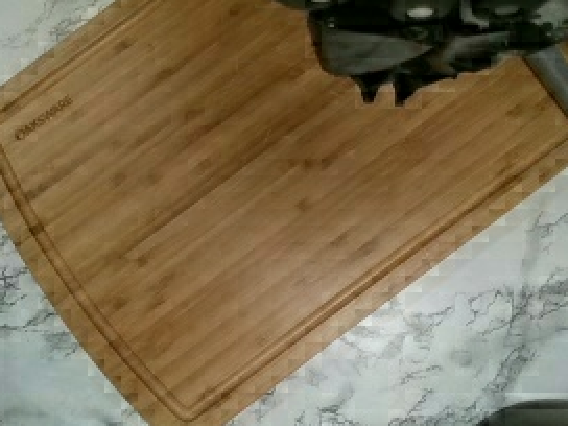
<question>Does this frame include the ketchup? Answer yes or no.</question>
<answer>no</answer>
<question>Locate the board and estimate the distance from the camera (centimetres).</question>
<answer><239, 209>, 45.9cm</answer>
